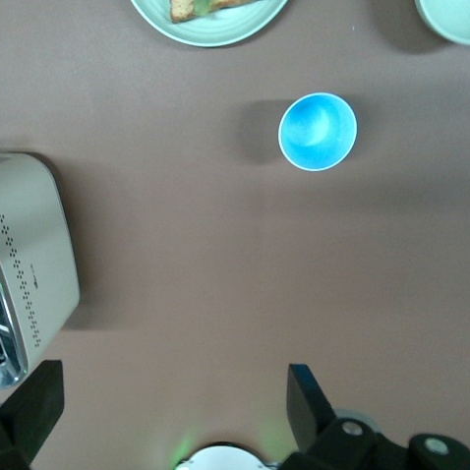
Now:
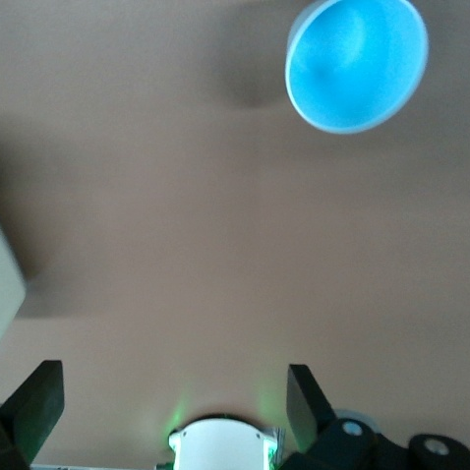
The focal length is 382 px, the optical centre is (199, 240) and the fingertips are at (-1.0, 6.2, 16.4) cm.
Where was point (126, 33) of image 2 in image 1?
[181, 115]
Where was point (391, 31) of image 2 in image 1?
[340, 118]
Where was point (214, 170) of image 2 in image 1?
[231, 209]
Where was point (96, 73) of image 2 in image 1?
[159, 139]
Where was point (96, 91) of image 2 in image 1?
[157, 151]
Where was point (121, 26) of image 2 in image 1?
[179, 111]
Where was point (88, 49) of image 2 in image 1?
[156, 124]
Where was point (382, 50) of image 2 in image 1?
[337, 129]
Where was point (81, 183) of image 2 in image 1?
[135, 216]
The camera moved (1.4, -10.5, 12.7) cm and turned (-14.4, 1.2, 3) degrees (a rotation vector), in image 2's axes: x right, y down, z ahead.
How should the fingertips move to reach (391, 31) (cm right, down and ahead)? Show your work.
Match in image 1: (340, 118)
Lens distortion: small
With the camera's turn undone = (340, 118) rotated by (14.4, -1.2, -3) degrees = (338, -7)
Parallax in x = 338 − 391 = -53 px
Pixels from centre = 338 − 199 = 139 px
Depth = (focal length × move right − pixels from centre × move ahead) / parallax = (382 × 1.4 − 139 × 12.7) / (-53) = (534.8 − 1765.3) / (-53) = -1230.5 / (-53) = 23.2 cm
Right of the camera ≈ 11.8 cm
Down from the camera ≈ -12.8 cm
Offset = (right, down, depth) − fingertips = (11.8, -12.8, 23.2) − (-1.0, 6.2, 16.4) = (12.8, -19.0, 6.8) cm
Between the fingers? no
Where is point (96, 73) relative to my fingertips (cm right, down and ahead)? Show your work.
Match in image 1: (159, 139)
Lens distortion: small
With the camera's turn undone = (159, 139) rotated by (14.4, -1.2, -3) degrees = (138, 29)
Parallax in y = 29 − 73 = -44 px
Pixels from centre = 29 − 240 = -211 px
Depth = (focal length × move down − pixels from centre × move ahead) / parallax = (382 × (-10.5) − (-211) × 12.7) / (-44) = (-4011 − (-2679.7)) / (-44) = -1331.3 / (-44) = 30.3 cm
Right of the camera = (x − centre x) × depth / focal length = (96 − 199) × 30.3 / 382 = -8.2 cm
Down from the camera = (y − centre y) × depth / focal length = (73 − 240) × 30.3 / 382 = -13.2 cm
Offset = (right, down, depth) − fingertips = (-8.2, -13.2, 30.3) − (-1.0, 6.2, 16.4) = (-7.2, -19.4, 13.9) cm
Between the fingers? no
